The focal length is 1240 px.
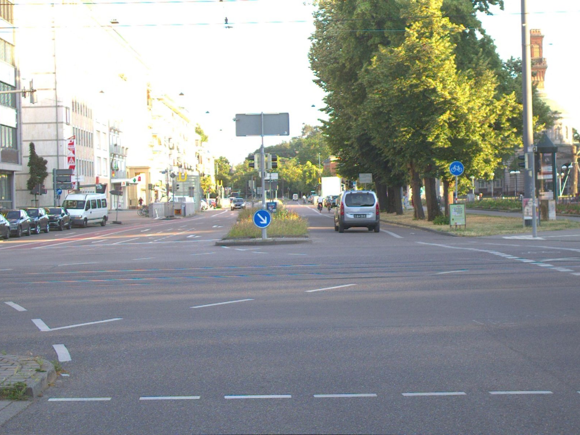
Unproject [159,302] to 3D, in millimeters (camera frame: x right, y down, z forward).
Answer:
(-1925, 1241, 18369)

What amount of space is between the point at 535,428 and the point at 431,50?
50775mm

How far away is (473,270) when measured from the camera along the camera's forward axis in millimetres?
23664

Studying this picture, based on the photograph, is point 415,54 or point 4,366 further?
point 415,54

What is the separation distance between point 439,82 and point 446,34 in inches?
89.3

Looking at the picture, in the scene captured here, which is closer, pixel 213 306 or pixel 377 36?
pixel 213 306

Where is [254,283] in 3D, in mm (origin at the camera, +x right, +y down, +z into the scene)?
(-626, 1156, 21935)

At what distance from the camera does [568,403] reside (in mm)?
9603

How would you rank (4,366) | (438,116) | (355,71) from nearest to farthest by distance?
1. (4,366)
2. (438,116)
3. (355,71)

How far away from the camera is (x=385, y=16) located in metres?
74.7

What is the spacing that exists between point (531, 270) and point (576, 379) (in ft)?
40.9

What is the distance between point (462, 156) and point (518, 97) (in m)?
3.96

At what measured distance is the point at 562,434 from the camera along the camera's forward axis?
329 inches

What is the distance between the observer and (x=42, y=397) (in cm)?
977

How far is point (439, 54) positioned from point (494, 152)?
5.25 m

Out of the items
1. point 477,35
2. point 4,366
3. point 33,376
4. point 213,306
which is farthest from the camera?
point 477,35

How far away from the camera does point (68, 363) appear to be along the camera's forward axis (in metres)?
12.0

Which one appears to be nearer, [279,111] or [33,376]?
[33,376]

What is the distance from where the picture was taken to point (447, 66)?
2276 inches

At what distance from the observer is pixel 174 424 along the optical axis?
8.86 metres

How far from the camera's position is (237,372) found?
11.4 meters

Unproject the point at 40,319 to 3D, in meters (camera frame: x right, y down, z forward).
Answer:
(-3.28, 1.33, 16.37)

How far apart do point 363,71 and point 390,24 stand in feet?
20.5
